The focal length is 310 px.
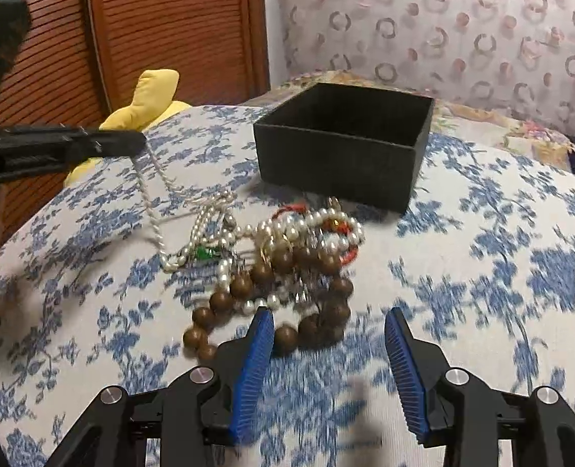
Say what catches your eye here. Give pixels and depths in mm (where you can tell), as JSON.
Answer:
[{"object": "strand", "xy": [151, 214]}, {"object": "patterned curtain", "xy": [433, 8], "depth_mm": 1401}, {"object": "blue-flowered white bedspread", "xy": [509, 262], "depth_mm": 175}, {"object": "brown wooden bead bracelet", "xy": [224, 303]}, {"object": "open black box", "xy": [344, 145], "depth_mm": 211}]

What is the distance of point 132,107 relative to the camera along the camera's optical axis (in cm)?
60.0

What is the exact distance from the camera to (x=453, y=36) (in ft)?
4.753

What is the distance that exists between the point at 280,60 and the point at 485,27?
4.890ft

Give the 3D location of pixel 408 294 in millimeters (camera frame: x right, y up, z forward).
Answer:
(70, -36, 171)

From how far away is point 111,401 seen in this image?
0.199ft

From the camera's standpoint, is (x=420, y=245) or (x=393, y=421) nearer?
(x=393, y=421)

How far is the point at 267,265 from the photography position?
0.581 ft

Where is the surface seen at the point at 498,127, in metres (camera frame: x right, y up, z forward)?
(0.817, 0.430, 0.979)

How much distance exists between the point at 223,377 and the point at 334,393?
0.265ft

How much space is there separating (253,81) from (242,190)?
1.273 meters

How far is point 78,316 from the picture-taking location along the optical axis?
7.25 inches

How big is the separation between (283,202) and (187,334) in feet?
0.436

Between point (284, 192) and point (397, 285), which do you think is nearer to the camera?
point (397, 285)

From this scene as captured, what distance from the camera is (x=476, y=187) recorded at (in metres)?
0.242

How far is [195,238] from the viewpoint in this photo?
0.227m

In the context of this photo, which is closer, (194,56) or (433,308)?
(433,308)

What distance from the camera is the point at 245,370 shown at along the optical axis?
7.8 centimetres
